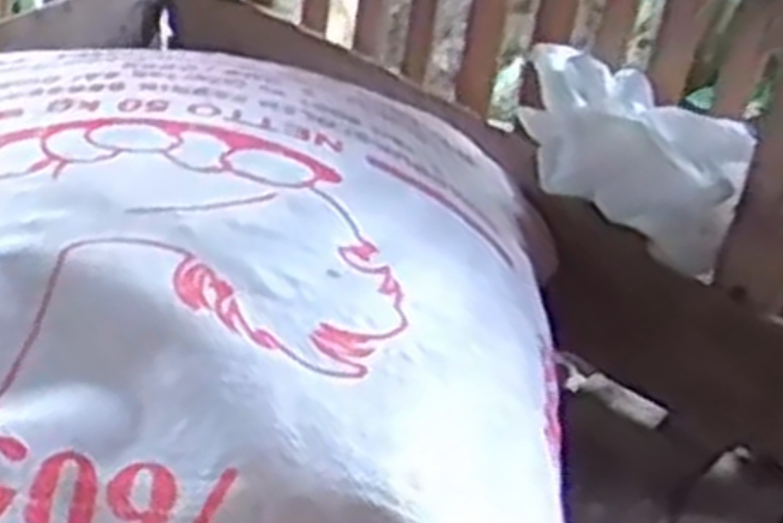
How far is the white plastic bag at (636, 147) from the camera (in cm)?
95.6
